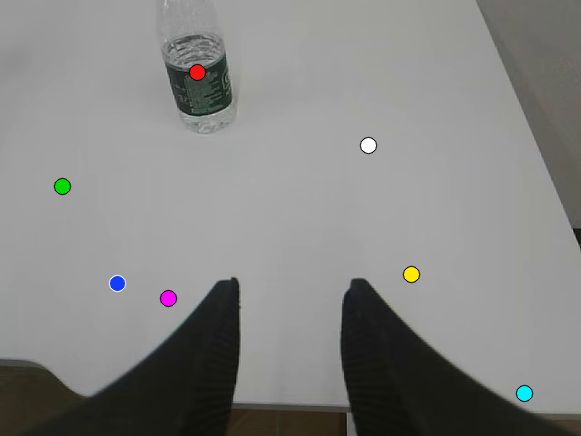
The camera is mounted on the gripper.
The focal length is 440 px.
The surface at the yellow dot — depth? ~36.7 cm.
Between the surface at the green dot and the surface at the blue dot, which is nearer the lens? The surface at the blue dot.
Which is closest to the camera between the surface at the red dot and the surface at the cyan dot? The surface at the cyan dot.
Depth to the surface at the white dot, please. ~45.9 cm.
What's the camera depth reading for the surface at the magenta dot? ~35.6 cm.
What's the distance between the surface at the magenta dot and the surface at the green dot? ~16.8 cm.
